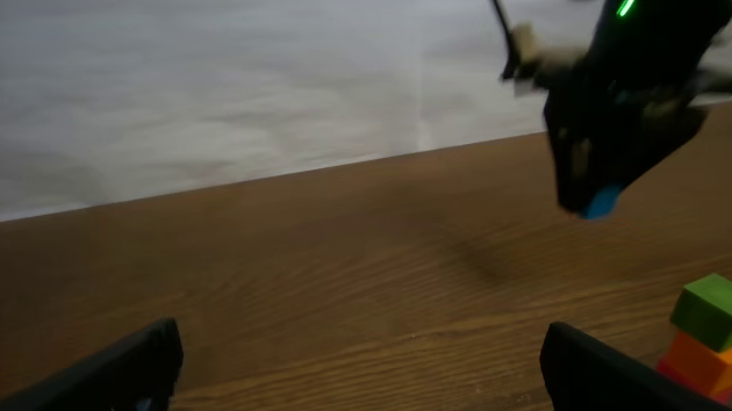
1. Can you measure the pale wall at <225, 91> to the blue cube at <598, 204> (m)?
Somewhere around 0.503 meters.
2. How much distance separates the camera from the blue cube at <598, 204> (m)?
Roughly 0.268 meters from the viewpoint.
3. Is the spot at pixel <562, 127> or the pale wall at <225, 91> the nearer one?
The spot at pixel <562, 127> is nearer.
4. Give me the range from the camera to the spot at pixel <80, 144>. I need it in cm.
54.0 centimeters.
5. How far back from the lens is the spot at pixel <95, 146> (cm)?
54.6 centimeters, roughly.
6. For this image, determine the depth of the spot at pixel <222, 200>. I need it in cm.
Its depth is about 56.9 centimeters.
